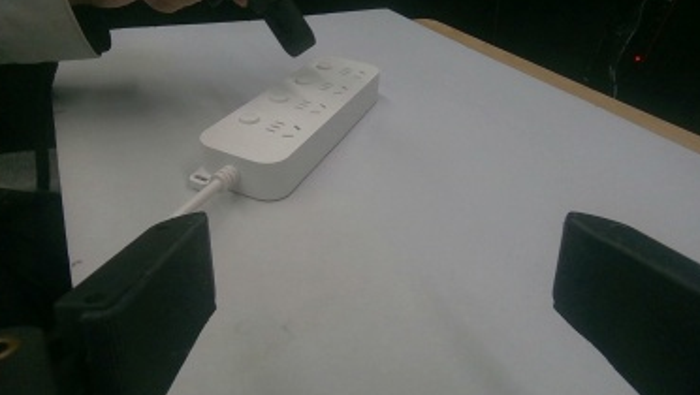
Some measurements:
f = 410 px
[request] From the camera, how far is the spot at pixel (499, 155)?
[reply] 13.8 in
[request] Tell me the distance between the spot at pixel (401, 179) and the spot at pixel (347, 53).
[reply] 10.9 in
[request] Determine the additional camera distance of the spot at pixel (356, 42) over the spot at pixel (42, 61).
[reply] 8.8 in
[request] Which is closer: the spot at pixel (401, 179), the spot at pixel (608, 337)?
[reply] The spot at pixel (608, 337)
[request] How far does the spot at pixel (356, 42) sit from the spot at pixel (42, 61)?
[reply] 14.3 in
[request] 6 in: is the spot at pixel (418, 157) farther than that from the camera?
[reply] Yep
